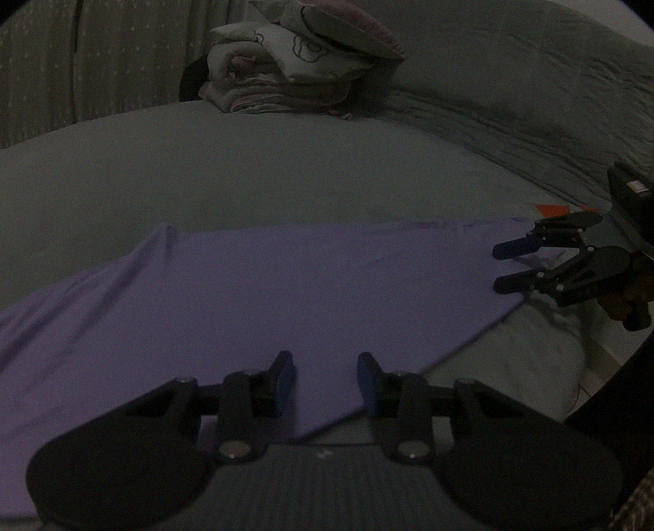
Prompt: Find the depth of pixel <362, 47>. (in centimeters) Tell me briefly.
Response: Depth: 77.0 cm.

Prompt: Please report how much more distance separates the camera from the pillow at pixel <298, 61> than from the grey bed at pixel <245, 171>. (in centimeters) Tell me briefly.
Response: About 39.3 cm.

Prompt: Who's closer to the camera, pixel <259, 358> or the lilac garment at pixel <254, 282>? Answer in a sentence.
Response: Pixel <259, 358> is closer.

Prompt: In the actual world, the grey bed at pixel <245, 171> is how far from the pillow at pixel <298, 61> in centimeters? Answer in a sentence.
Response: That's roughly 68.7 cm.

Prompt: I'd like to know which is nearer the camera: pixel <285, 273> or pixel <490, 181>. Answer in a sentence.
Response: Pixel <285, 273> is nearer.

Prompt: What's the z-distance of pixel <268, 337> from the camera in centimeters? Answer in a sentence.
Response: The depth is 16.2 cm.

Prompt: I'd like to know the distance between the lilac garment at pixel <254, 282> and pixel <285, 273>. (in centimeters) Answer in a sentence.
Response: They're about 2.4 cm apart.

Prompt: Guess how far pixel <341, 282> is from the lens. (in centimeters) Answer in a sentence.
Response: I'd say 21.2 cm.

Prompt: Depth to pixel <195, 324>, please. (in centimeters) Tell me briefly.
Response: Somewhere near 16.1 cm.

